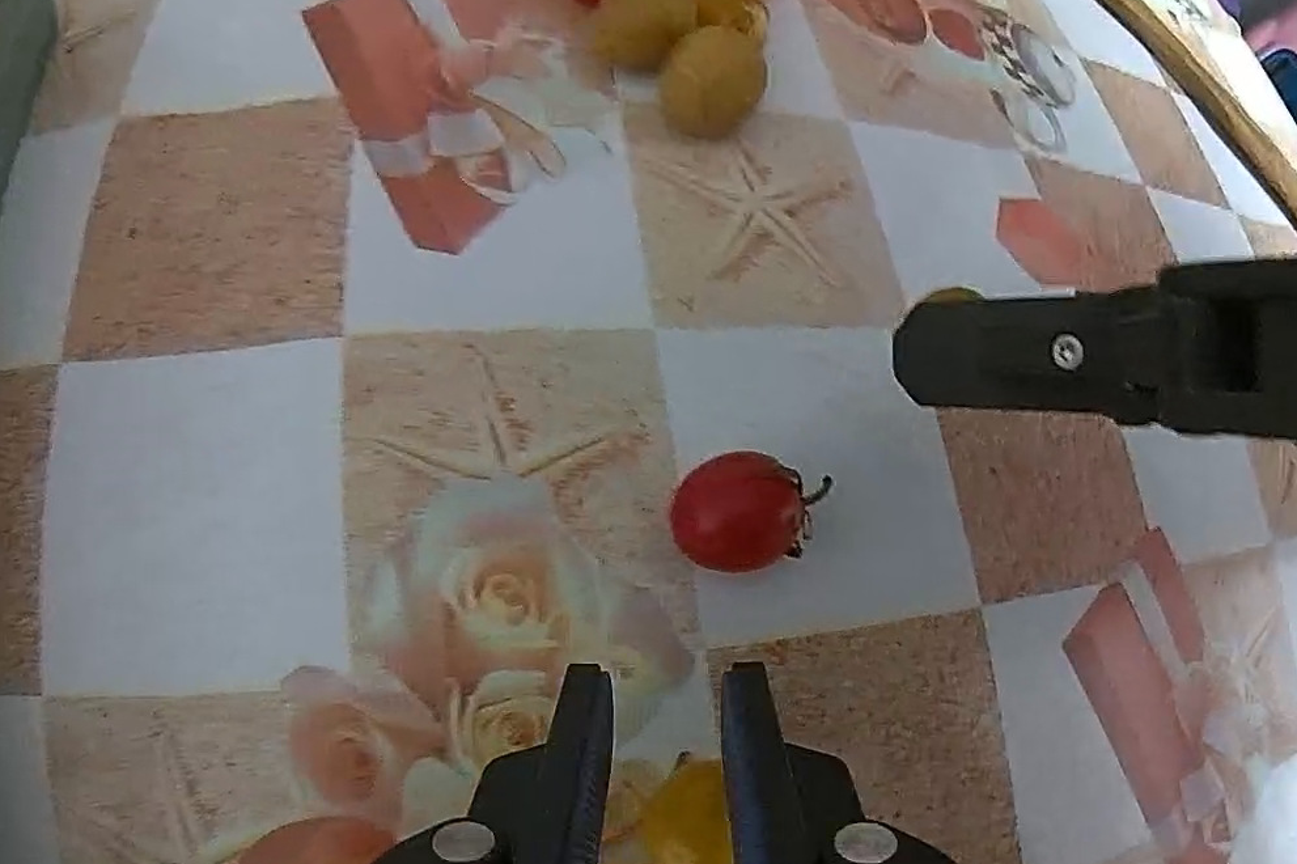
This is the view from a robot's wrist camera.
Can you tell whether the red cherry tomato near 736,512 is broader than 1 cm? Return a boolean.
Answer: true
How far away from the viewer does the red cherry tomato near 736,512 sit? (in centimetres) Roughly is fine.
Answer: approximately 14 cm
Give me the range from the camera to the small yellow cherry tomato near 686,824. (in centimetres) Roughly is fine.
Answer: approximately 13 cm
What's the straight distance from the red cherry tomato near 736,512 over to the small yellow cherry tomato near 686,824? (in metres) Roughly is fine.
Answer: approximately 0.05 m
